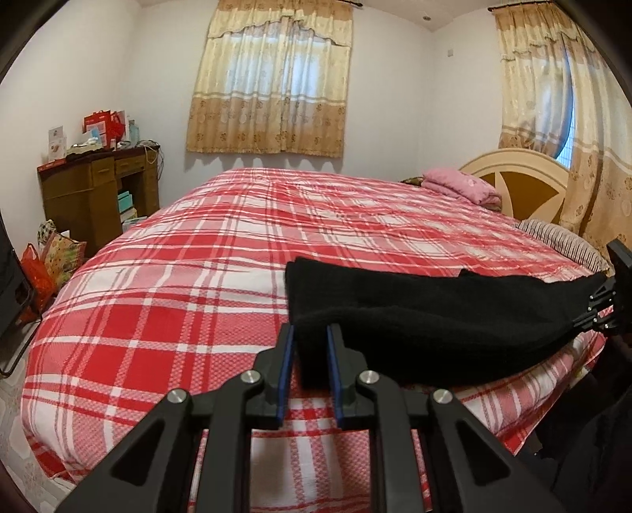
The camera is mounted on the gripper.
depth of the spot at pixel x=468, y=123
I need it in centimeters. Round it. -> about 154 cm
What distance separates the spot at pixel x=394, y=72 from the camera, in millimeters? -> about 1808 mm
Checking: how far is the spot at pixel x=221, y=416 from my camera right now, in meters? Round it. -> about 0.06 m
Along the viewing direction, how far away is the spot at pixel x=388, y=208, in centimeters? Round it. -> about 68 cm
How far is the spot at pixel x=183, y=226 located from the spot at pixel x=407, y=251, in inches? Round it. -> about 14 in
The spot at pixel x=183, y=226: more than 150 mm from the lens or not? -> yes
